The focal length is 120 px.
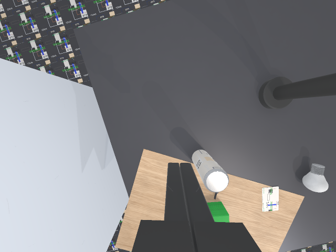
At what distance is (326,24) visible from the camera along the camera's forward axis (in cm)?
33.5

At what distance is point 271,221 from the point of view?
40.7 cm

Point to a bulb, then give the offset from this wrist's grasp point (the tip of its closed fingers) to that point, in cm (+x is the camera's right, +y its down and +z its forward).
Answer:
(316, 179), offset (42.0, 10.1, 20.8)

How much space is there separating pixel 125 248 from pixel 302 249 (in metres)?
2.217

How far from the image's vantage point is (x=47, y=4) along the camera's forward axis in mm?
1094

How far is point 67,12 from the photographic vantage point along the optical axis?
1.102 m

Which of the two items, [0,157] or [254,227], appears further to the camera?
[254,227]

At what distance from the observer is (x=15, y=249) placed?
313 millimetres

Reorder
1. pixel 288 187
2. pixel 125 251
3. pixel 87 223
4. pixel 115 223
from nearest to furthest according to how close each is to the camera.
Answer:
pixel 288 187, pixel 87 223, pixel 115 223, pixel 125 251

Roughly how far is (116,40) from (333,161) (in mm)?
764

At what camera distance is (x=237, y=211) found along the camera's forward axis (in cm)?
40.3

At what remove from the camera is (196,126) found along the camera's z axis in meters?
0.370

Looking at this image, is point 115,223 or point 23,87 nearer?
point 23,87

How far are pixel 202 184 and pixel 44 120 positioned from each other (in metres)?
0.638

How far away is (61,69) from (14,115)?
1082 mm

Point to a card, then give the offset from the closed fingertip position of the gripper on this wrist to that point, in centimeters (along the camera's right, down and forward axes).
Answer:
(270, 199), offset (32.6, 18.8, 25.4)

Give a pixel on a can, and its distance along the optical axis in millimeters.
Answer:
(210, 171), 247 millimeters

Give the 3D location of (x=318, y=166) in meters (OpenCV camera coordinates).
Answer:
(0.440, 0.119, 0.349)

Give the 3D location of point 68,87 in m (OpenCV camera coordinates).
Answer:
(-0.525, -0.201, 0.633)

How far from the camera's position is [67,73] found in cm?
116.6
